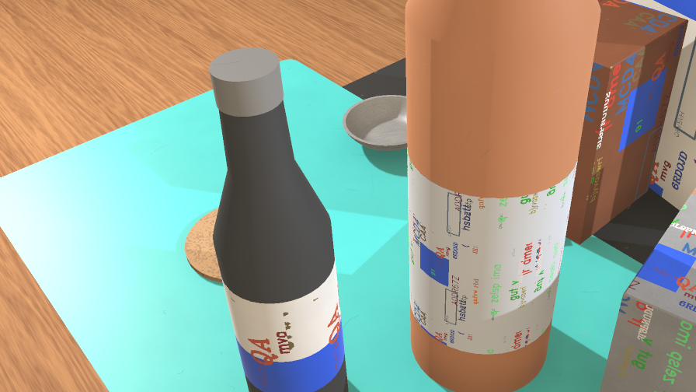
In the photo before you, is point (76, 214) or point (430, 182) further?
point (76, 214)

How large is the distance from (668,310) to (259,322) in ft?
0.664

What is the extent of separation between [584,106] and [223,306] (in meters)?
0.291

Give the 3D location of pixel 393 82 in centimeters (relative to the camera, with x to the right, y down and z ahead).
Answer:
(4.7, -11.7, 75.4)

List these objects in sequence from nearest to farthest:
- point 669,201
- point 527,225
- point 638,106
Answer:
point 527,225, point 638,106, point 669,201

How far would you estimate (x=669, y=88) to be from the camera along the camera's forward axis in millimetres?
528

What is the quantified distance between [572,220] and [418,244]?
0.185 m

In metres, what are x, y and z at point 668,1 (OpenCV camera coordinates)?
(0.225, -0.136, 0.516)

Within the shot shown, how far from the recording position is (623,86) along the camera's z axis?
18.80 inches

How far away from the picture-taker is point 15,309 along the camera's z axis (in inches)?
58.18

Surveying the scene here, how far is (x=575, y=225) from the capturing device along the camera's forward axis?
21.29 inches

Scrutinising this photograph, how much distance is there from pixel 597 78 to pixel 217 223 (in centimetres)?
26.1

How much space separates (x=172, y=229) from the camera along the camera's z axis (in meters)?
0.591

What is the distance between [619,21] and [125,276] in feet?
1.307

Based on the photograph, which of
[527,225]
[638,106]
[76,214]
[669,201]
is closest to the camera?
[527,225]

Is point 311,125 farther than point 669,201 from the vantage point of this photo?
Yes

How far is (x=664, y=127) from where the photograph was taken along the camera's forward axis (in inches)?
21.94

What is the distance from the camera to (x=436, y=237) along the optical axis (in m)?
0.385

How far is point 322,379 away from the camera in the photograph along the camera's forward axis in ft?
1.343

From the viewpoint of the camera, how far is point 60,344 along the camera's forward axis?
139.7 centimetres

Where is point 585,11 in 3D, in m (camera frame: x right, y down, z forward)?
(0.101, -0.078, 0.313)

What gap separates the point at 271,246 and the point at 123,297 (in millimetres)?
235

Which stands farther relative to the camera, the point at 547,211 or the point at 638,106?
the point at 638,106
